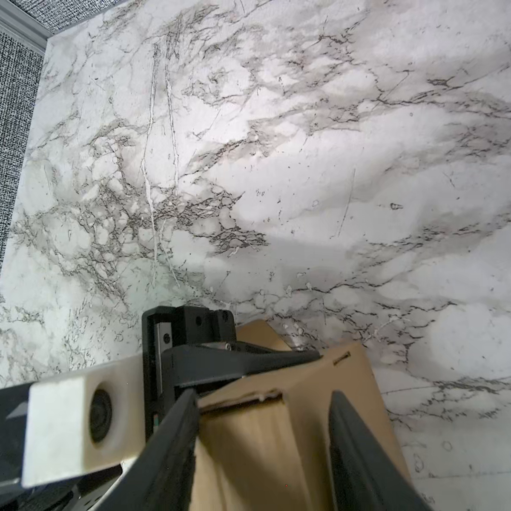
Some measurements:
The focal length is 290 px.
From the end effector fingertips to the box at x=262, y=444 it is 0.4in.
